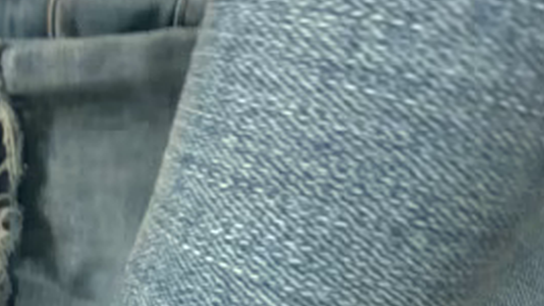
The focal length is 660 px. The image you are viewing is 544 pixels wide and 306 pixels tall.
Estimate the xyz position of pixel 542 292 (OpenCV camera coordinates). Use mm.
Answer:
(68, 35, 170)

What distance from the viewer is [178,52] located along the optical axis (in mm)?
256

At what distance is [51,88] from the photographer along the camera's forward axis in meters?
0.268

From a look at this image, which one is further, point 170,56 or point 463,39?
point 170,56

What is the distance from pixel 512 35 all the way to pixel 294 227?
3.0 centimetres

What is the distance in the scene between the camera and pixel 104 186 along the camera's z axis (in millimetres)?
261

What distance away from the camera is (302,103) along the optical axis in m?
0.076

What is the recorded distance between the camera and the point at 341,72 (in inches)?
2.95

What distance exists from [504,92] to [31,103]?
0.777 ft

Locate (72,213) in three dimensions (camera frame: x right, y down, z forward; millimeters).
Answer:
(-82, 24, 263)

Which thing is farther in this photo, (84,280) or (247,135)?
(84,280)

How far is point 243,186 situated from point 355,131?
14 millimetres

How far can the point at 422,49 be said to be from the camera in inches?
2.88

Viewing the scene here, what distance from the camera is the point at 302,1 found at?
0.077 metres

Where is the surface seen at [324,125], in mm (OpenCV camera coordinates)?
(6, -3, 75)

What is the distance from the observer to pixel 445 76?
7.3 cm

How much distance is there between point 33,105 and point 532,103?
238mm

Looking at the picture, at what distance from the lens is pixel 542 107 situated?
72 millimetres

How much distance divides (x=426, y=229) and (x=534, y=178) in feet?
0.041

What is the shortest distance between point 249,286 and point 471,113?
30mm

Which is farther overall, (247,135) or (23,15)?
(23,15)
